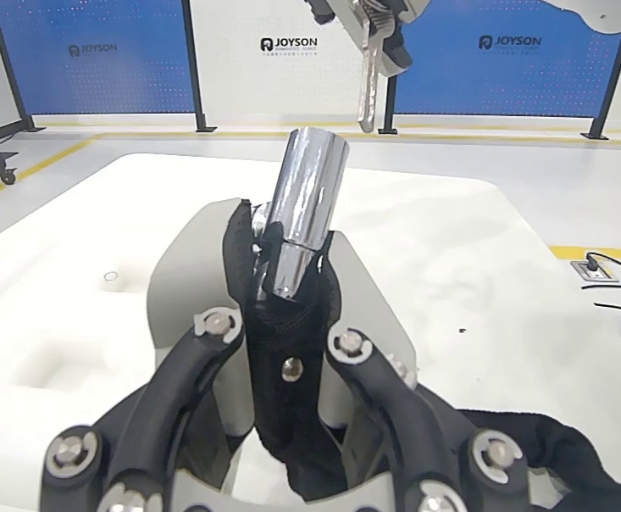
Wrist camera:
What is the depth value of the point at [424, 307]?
14 inches

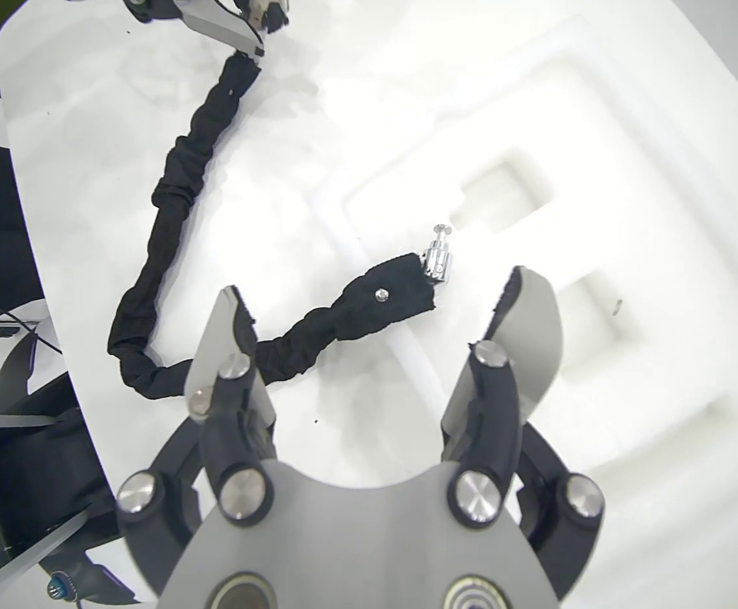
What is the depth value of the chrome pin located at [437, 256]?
7 inches

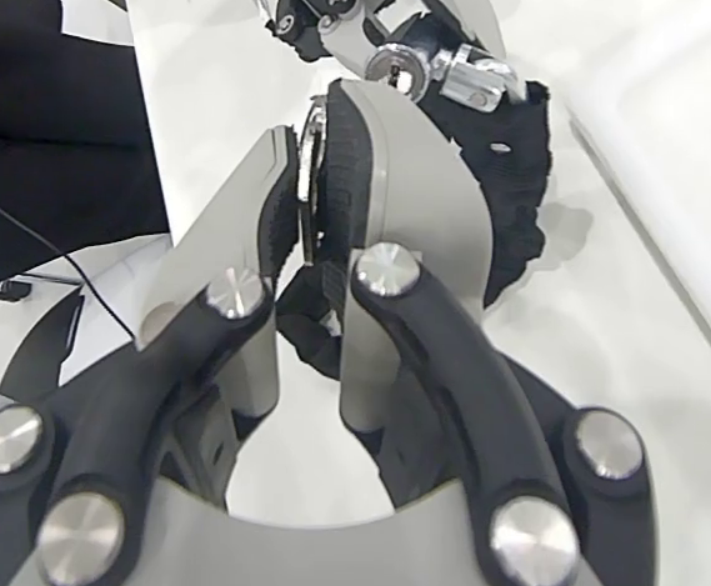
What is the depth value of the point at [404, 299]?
3 inches

